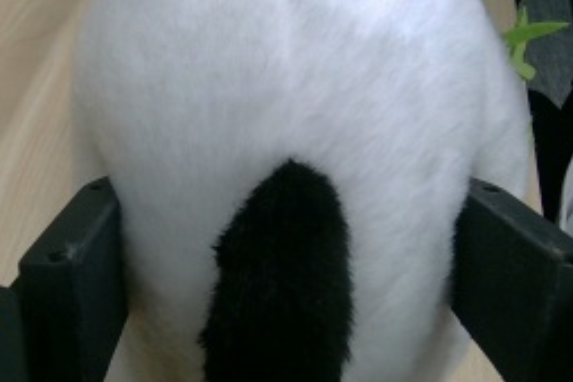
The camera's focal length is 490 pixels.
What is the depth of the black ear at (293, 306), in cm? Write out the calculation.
Actual span: about 2.0 cm
Opposite edges: (216, 292), (351, 317)
Span in the image = sqrt((351 - 216)^2 + (317 - 292)^2) = 137 px
Depth = focal length * actual span / span in the image = 490 * 2.0 / 137 = 7.2 cm
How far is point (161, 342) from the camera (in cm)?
8.7
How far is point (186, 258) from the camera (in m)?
0.079
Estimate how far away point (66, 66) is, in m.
0.234
